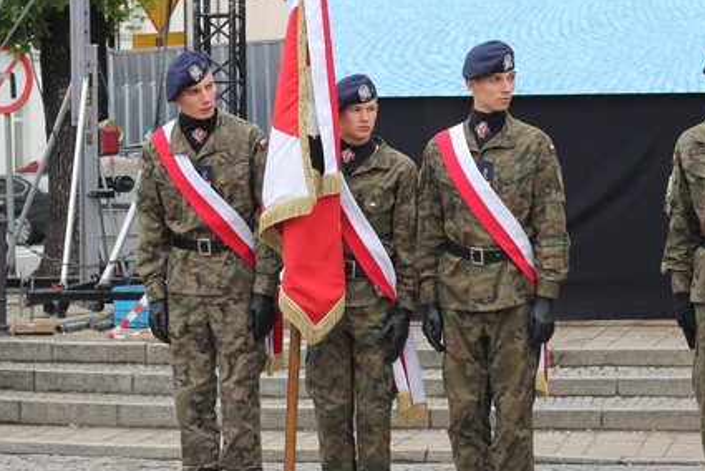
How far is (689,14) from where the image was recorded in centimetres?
1398

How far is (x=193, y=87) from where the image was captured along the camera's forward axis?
8073 millimetres

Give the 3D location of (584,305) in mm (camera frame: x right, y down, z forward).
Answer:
(1821, 553, 14427)

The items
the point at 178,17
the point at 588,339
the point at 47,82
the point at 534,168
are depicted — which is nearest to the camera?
the point at 534,168

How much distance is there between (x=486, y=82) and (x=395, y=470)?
3141 mm

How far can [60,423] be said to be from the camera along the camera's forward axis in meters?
12.0

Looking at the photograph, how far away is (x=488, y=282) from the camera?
25.3 feet

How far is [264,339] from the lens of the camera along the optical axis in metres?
8.09

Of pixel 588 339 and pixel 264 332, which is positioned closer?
pixel 264 332

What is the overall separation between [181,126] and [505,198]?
152 cm

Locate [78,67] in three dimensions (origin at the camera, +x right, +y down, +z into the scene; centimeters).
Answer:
(-227, -140, 1538)

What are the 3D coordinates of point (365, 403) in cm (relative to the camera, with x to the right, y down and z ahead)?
(6, 72, 788)

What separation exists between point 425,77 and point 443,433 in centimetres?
402

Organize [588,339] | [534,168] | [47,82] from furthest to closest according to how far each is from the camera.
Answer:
[47,82]
[588,339]
[534,168]

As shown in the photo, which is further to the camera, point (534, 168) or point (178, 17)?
point (178, 17)

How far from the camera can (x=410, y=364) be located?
7947mm

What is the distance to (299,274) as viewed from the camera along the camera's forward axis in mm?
7827

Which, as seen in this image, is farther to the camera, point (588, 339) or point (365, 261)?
point (588, 339)

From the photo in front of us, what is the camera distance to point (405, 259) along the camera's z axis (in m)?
7.91

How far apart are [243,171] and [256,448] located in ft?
3.97

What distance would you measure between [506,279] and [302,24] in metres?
1.48

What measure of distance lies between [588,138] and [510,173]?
264 inches

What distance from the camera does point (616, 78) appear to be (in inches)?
554
